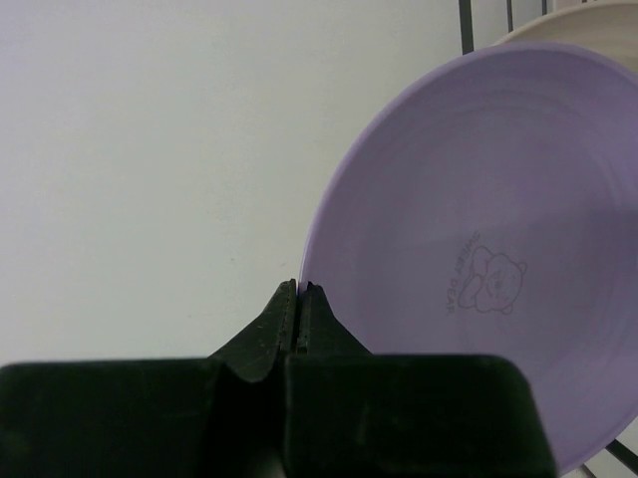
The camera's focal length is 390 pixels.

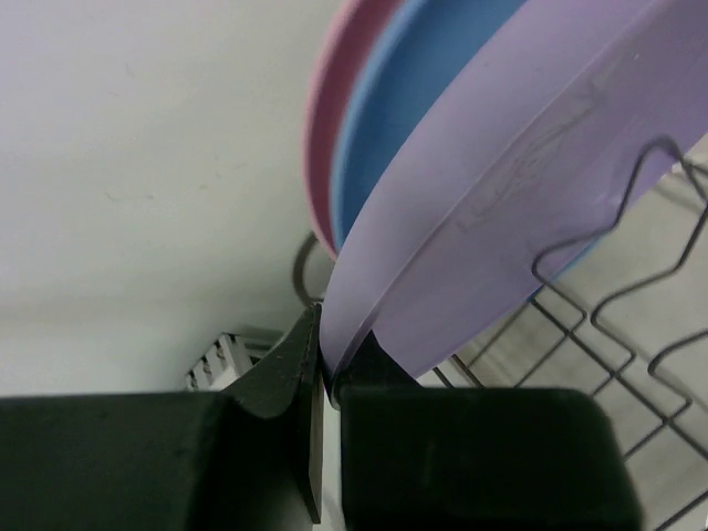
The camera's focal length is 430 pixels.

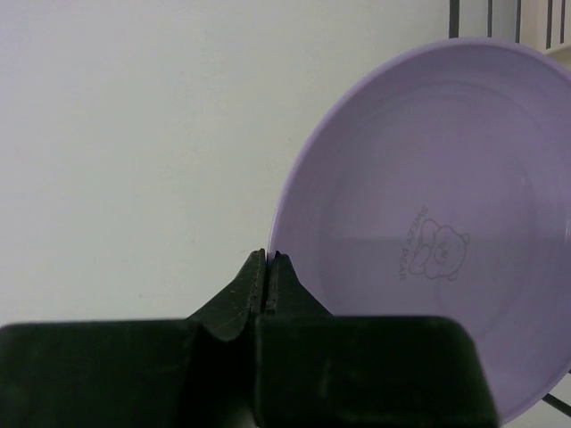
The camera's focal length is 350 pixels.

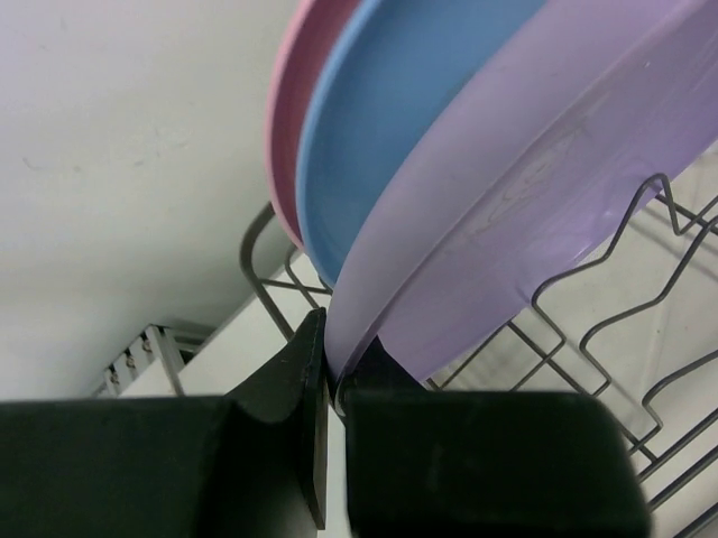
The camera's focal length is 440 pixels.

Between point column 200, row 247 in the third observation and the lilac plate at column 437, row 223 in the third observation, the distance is 13.0 inches.
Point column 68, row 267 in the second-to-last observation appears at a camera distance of 15.6 inches.
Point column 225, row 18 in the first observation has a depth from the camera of 16.4 inches.
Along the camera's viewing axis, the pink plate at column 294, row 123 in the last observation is 7.0 inches out.
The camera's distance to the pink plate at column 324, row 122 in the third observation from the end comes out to 6.6 inches.
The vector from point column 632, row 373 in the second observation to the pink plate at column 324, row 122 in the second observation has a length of 9.1 inches.
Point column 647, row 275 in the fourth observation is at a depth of 10.8 inches.
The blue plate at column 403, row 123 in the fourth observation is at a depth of 6.8 inches.
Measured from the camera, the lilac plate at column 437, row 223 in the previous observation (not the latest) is 6.4 inches away.
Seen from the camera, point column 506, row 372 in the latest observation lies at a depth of 11.6 inches.
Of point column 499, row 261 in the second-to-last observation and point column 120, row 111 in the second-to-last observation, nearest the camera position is point column 499, row 261 in the second-to-last observation.
